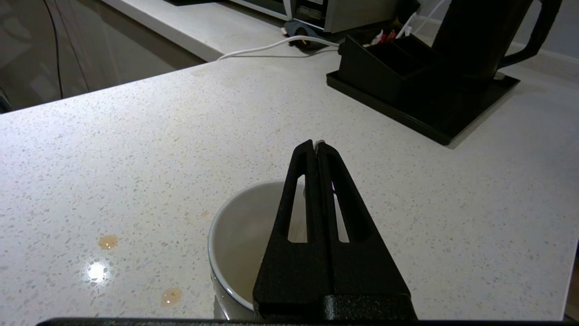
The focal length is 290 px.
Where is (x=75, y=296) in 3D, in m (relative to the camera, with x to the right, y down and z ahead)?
(-0.163, 0.097, 0.222)

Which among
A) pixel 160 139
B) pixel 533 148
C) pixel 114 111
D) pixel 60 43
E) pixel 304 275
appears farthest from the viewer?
pixel 60 43

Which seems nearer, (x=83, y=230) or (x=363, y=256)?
(x=363, y=256)

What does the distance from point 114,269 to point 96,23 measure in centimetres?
127.1

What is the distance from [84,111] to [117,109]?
41 millimetres

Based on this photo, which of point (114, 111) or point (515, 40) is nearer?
point (114, 111)

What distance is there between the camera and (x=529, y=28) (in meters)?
0.707

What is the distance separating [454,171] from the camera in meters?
0.392

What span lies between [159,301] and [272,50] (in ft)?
1.842

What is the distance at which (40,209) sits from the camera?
276 millimetres

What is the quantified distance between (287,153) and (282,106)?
12.0 cm

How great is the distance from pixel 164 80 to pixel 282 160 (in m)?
0.274

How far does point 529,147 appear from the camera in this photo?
45.7 cm

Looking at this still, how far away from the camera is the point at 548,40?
709 mm

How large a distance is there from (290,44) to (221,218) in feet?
1.966

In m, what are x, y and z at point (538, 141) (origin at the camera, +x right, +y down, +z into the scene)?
(0.396, -0.042, 0.471)

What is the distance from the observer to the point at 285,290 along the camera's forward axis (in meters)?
0.069

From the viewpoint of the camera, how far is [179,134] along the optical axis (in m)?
0.388

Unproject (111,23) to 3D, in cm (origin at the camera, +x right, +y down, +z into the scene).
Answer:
(-63.9, -51.3, 104.0)

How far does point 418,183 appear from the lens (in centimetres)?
36.6

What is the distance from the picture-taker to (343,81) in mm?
521

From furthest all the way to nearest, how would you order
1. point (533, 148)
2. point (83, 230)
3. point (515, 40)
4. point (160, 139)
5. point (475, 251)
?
1. point (515, 40)
2. point (533, 148)
3. point (160, 139)
4. point (475, 251)
5. point (83, 230)

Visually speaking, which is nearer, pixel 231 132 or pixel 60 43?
pixel 231 132
